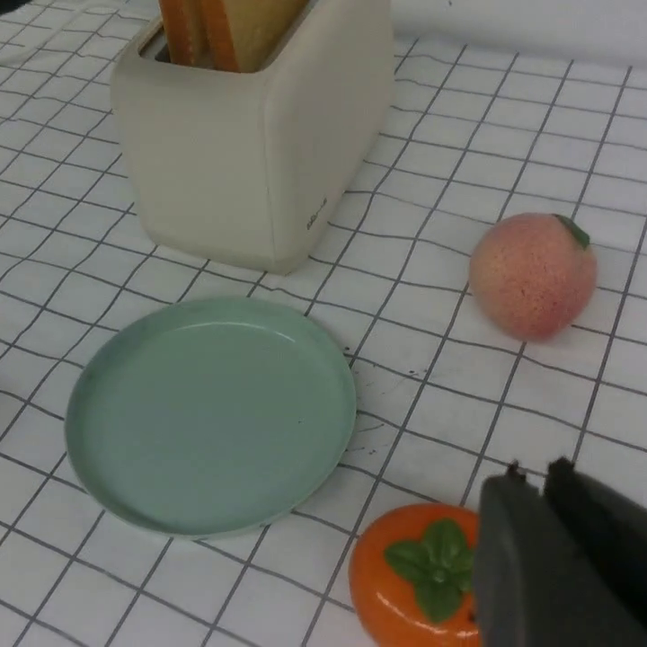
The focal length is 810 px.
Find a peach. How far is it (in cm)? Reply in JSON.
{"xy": [535, 261], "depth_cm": 47.7}
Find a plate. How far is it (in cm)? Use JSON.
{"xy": [211, 414], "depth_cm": 53.0}
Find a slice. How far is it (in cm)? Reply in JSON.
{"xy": [191, 32], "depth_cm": 49.6}
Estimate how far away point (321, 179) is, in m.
0.562
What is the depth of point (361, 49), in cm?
57.0
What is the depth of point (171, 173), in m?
0.550
